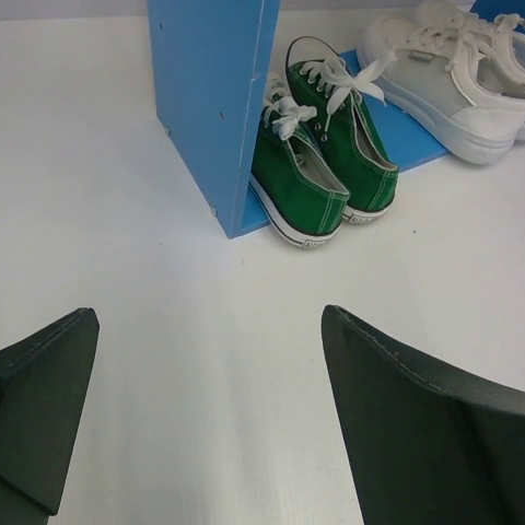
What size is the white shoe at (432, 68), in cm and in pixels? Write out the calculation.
True size ≈ 22.6 cm
Endpoints: (375, 21), (516, 137)
Size in the image = sqrt((516 - 375)^2 + (137 - 21)^2) = 183 px
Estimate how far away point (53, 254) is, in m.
0.434
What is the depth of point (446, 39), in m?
0.483
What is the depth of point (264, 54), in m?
0.263
